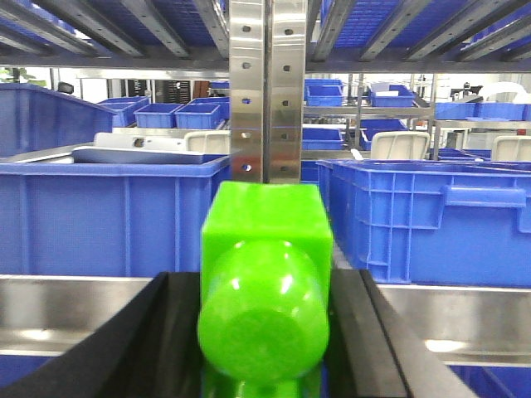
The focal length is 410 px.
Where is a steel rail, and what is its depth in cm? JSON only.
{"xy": [84, 315], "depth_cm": 50.2}
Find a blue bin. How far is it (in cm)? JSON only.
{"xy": [109, 215], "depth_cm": 52.5}
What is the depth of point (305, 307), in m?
0.082
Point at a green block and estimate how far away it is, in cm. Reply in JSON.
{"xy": [265, 232], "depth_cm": 9.1}
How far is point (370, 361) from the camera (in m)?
0.074
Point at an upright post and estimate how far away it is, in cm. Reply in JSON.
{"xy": [267, 92], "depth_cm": 60.6}
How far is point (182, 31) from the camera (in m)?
0.925
